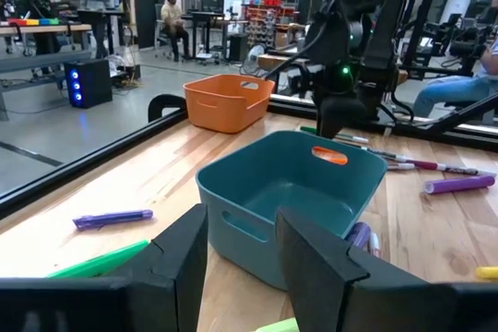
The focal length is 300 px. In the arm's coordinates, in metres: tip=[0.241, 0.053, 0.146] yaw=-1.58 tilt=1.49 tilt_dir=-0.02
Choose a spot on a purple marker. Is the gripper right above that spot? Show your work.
Purple marker: at (87, 221)
Spot straight below the gripper: below the image
Offset right in the image ≈ -0.150 m
Offset up in the image ≈ 0.188 m
Image right, in the arm's axes = (cos(yaw), sin(yaw)) = (cos(-1.58), sin(-1.58)) = (-0.009, -1.000)
Image up, in the arm's axes = (-sin(yaw), cos(yaw)) = (1.000, -0.009)
Move = offset right · image right + offset up · image up = -0.150 · (-0.009, -1.000) + 0.188 · (1.000, -0.009) = (0.189, 0.148) m
Goal = tip + move = (0.241, 0.053) + (0.189, 0.148) = (0.430, 0.201) m
Length of the move = √(0.189² + 0.148²) = 0.240 m
Lined up (within 0.02 m)? 0.240 ≥ 0.02, so no
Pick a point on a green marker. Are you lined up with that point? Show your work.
Green marker: at (93, 267)
Spot straight below the gripper: below the image
Offset right in the image ≈ -0.116 m
Offset up in the image ≈ 0.118 m
Image right, in the arm's axes = (cos(yaw), sin(yaw)) = (cos(-1.58), sin(-1.58)) = (-0.009, -1.000)
Image up, in the arm's axes = (-sin(yaw), cos(yaw)) = (1.000, -0.009)
Move = offset right · image right + offset up · image up = -0.116 · (-0.009, -1.000) + 0.118 · (1.000, -0.009) = (0.119, 0.115) m
Goal = tip + move = (0.241, 0.053) + (0.119, 0.115) = (0.360, 0.168) m
Length of the move = √(0.119² + 0.115²) = 0.165 m
Lined up (within 0.02 m)? 0.165 ≥ 0.02, so no
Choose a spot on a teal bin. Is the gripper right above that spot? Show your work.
Teal bin: at (271, 175)
Spot straight below the gripper: below the image
Offset right in the image ≈ 0.071 m
Offset up in the image ≈ 0.289 m
Image right, in the arm's axes = (cos(yaw), sin(yaw)) = (cos(-1.58), sin(-1.58)) = (-0.009, -1.000)
Image up, in the arm's axes = (-sin(yaw), cos(yaw)) = (1.000, -0.009)
Move = offset right · image right + offset up · image up = 0.071 · (-0.009, -1.000) + 0.289 · (1.000, -0.009) = (0.288, -0.074) m
Goal = tip + move = (0.241, 0.053) + (0.288, -0.074) = (0.529, -0.021) m
Length of the move = √(0.288² + (-0.074)²) = 0.297 m
Lined up (within 0.02 m)? 0.297 ≥ 0.02, so no
